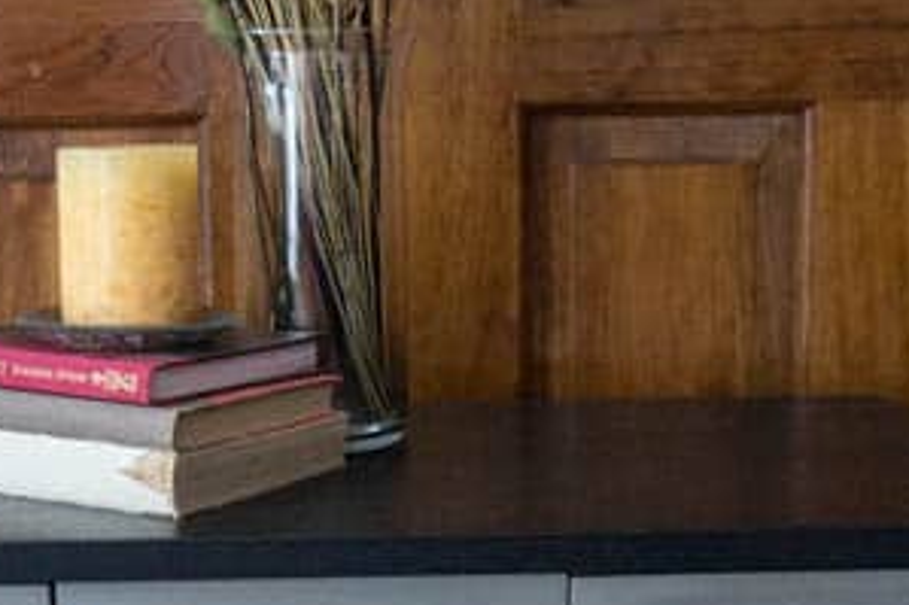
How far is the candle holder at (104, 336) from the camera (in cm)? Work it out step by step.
Endpoints: (1, 331), (242, 331)
Physical size: about 15.2 cm
Size in pixels = 242 - 1 = 241 px
Focal length: about 2030 px
Distance from the camera = focal length * physical size / size in pixels = 2030 * 15.2 / 241 = 128.0 cm
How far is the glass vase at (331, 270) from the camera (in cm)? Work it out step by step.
Endpoints: (326, 35), (355, 458)
Physical size: about 28.7 cm
Size in pixels = sqrt((355 - 326)^2 + (458 - 35)^2) = 424 px
Distance from the camera = focal length * physical size / size in pixels = 2030 * 28.7 / 424 = 137.4 cm
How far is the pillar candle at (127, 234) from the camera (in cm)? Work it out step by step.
Endpoints: (127, 140), (127, 329)
Physical size: about 12.3 cm
Size in pixels = 329 - 140 = 189 px
Distance from the camera = focal length * physical size / size in pixels = 2030 * 12.3 / 189 = 132.1 cm
